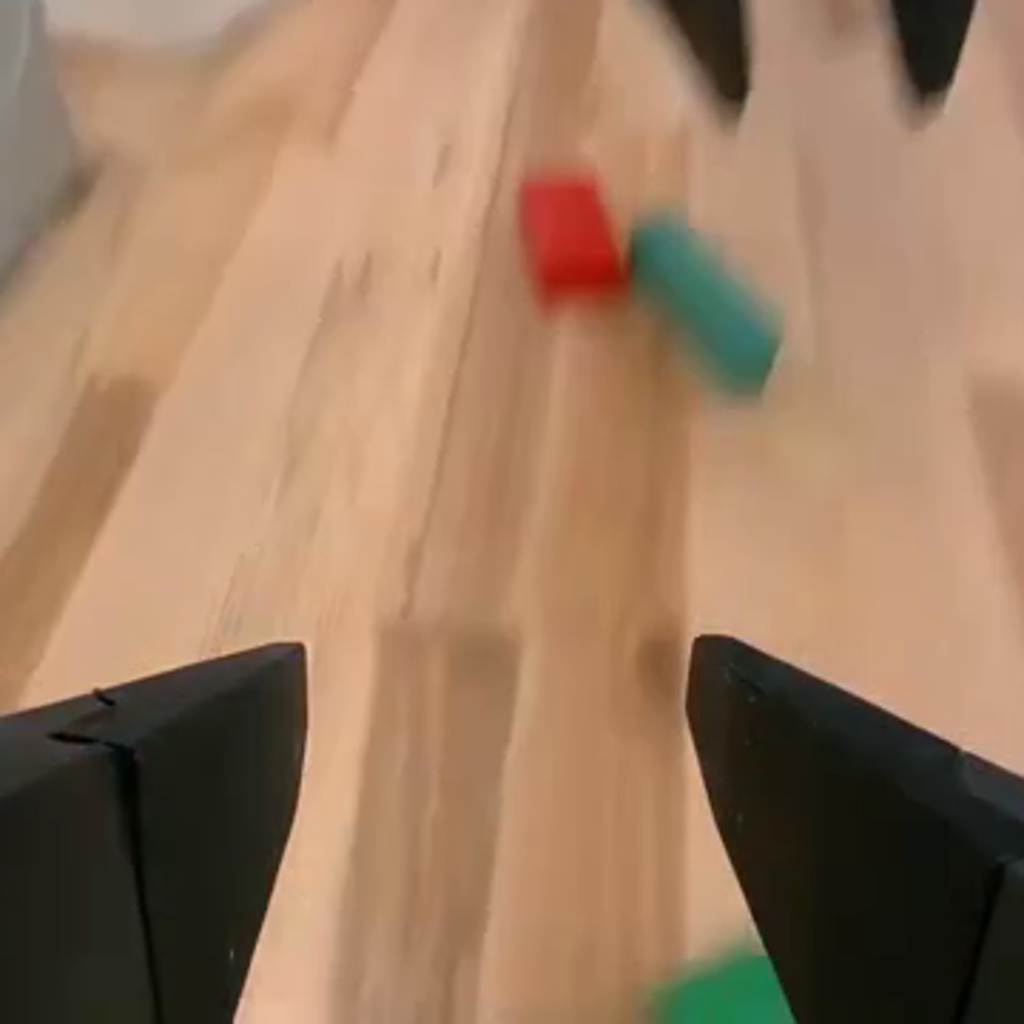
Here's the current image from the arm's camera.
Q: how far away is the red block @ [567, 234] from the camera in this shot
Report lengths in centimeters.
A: 33.8 cm.
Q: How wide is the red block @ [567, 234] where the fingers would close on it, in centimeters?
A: 3.5 cm.
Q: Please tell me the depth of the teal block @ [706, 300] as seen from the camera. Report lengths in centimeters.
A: 29.9 cm.
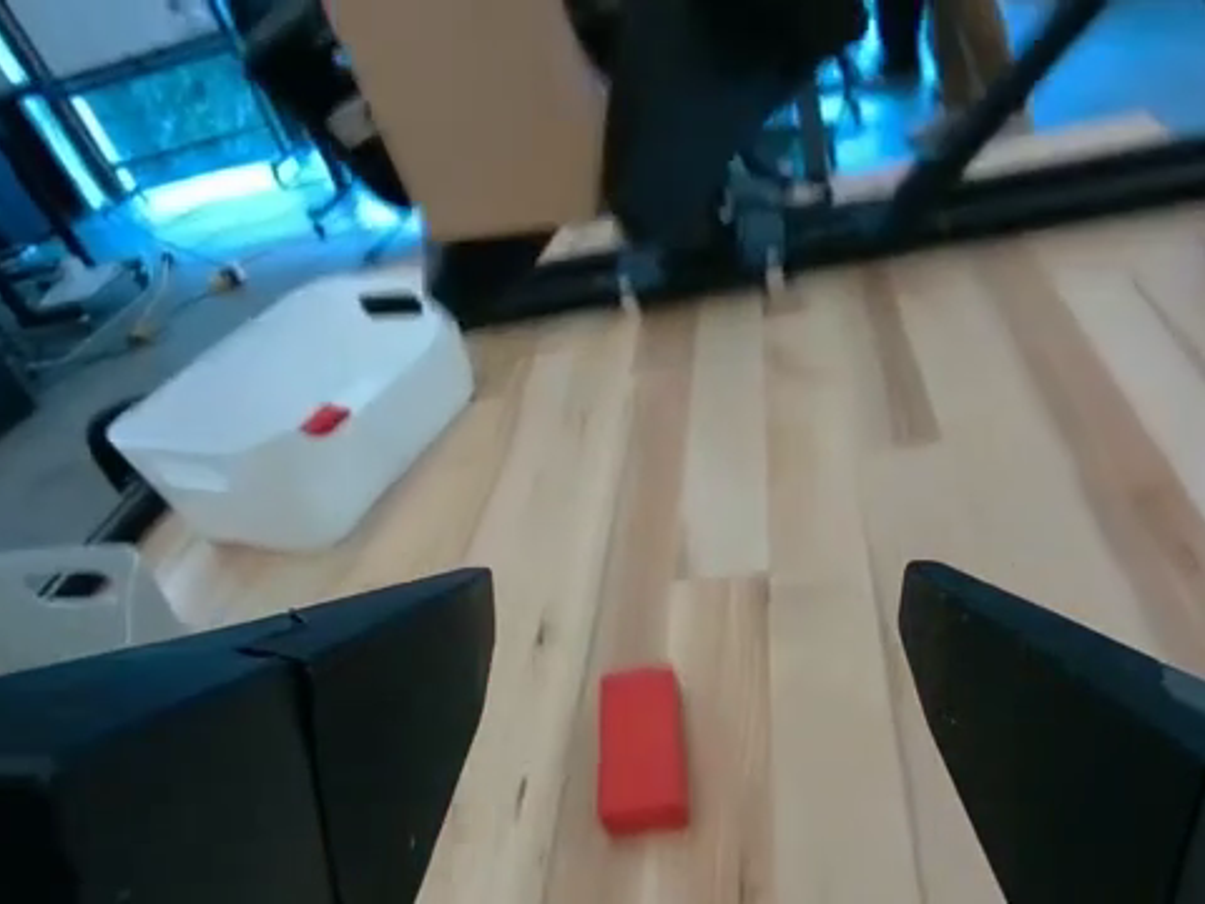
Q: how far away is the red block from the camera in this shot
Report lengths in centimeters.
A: 29.3 cm.
